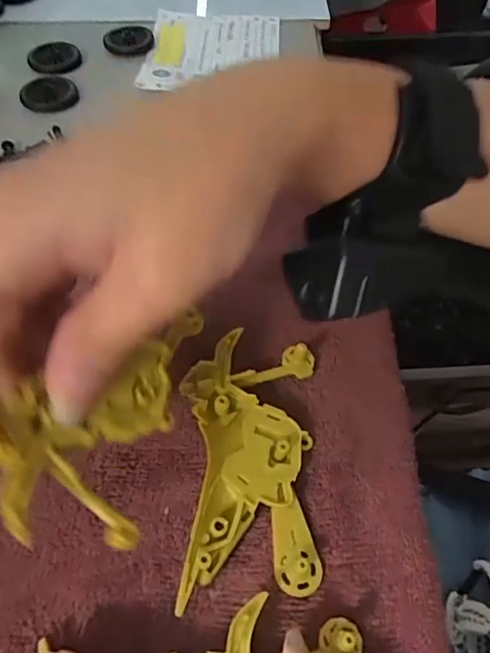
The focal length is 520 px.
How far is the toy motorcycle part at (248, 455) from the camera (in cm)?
20.2
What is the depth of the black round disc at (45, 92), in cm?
36.6
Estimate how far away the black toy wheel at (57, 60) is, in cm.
39.7
